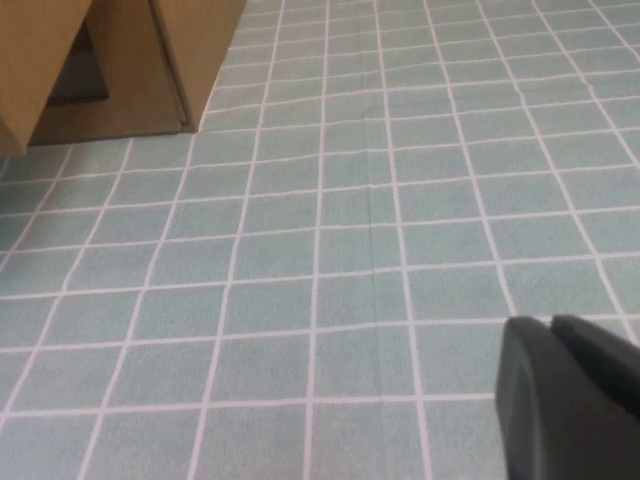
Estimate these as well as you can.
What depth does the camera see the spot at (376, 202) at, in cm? The spot at (376, 202) sits about 36.1 cm away.
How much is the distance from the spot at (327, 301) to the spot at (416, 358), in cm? roughly 5.6 cm
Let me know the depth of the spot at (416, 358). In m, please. Somewhere near 0.273 m.
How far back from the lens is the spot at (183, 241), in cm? I'd estimate 35.5 cm.
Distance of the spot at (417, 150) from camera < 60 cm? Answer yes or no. Yes.
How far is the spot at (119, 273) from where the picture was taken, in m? I'd estimate 0.340 m.
